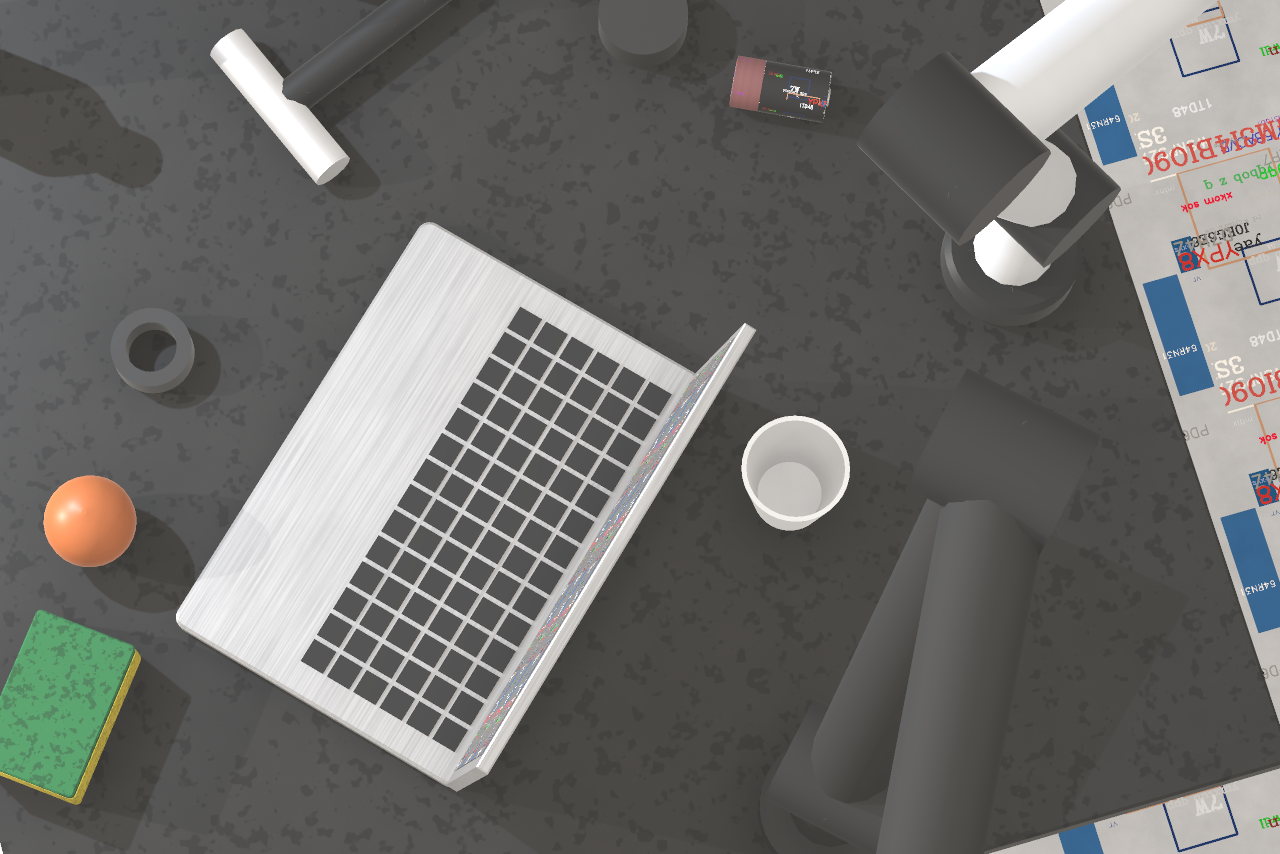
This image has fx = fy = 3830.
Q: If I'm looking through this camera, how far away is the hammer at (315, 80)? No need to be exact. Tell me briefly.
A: Depth: 8ft.
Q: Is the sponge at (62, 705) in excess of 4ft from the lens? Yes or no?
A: yes
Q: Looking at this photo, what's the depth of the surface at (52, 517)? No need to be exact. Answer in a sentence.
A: The surface at (52, 517) sits about 8ft away.
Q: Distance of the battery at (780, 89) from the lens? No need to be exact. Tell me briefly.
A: Roughly 8ft.
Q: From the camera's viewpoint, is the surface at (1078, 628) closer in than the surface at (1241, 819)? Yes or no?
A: yes
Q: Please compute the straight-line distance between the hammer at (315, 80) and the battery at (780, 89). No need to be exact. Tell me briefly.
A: Straight line: 1ft.
